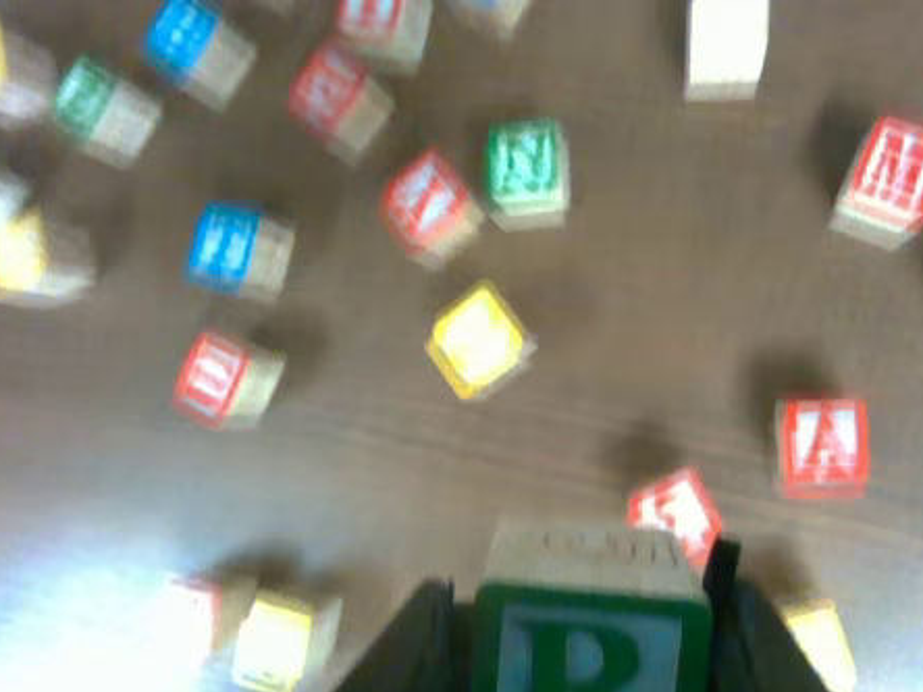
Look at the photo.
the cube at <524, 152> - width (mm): 36
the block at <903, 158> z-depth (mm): 259
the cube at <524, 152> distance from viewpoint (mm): 289
